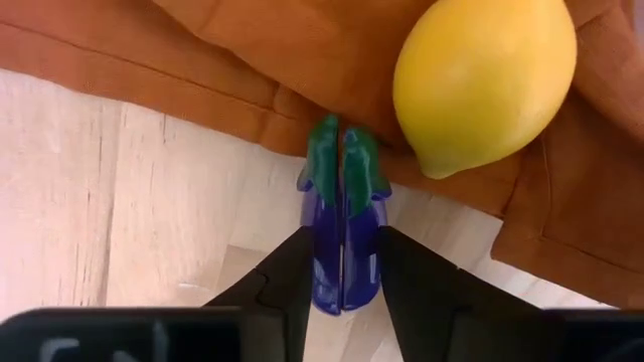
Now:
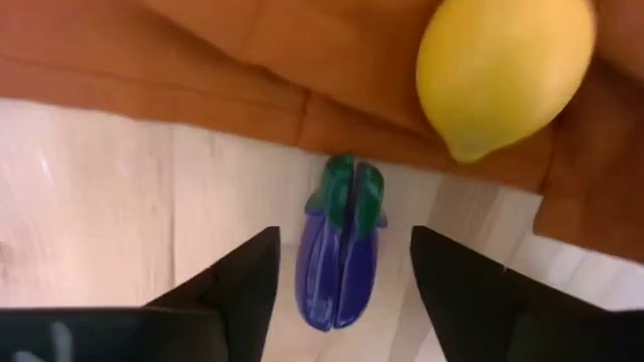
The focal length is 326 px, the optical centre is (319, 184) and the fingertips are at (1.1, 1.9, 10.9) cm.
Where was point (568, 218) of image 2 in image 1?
[524, 245]
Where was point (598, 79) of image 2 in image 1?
[572, 109]
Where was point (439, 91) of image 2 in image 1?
[418, 94]
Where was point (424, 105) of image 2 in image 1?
[399, 111]
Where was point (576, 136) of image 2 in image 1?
[542, 163]
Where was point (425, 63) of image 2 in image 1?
[405, 66]
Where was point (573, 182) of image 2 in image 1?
[534, 208]
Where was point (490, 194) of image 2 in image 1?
[453, 214]
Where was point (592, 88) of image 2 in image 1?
[565, 118]
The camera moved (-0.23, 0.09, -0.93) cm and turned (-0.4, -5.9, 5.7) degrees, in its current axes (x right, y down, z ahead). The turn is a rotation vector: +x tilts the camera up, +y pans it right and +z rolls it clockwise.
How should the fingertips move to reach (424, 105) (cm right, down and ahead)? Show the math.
In image 1: (399, 111)
Lens distortion: small
Without the rotation = (399, 111) rotated by (0.4, 5.9, -5.7) degrees = (428, 97)
Disparity in y = 97 - 105 = -8 px, too small to triangulate
Estimated depth ≈ 10.3 cm
Right of the camera = (x - centre x) × depth / focal length = (424 - 319) × 10.3 / 326 = 3.3 cm
Down from the camera = (y - centre y) × depth / focal length = (105 - 184) × 10.3 / 326 = -2.5 cm
Offset = (right, down, depth) - fingertips = (3.3, -2.5, 10.3) - (1.1, 1.9, 10.9) = (2.2, -4.4, -0.6) cm
Would the fingertips close on that exact spot? no
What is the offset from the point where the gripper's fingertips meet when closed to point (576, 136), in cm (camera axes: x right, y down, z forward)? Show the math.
In image 1: (542, 163)
Lens distortion: small
Without the rotation = (542, 163) rotated by (0.4, 5.9, -5.7) degrees = (592, 133)
Disparity in x = 592 - 576 = 16 px
Pixels from centre = 592 - 319 = 273 px
Depth = (focal length × move right - pixels from centre × move ahead) / disparity = (326 × (-0.23) - 273 × (-0.93)) / 16 = (-74.98 - (-253.89)) / 16 = 178.91 / 16 = 11.2 cm
Right of the camera = (x - centre x) × depth / focal length = (576 - 319) × 11.2 / 326 = 8.8 cm
Down from the camera = (y - centre y) × depth / focal length = (136 - 184) × 11.2 / 326 = -1.6 cm
Offset = (right, down, depth) - fingertips = (8.8, -1.6, 11.2) - (1.1, 1.9, 10.9) = (7.7, -3.5, 0.3) cm
Would the fingertips close on that exact spot? no
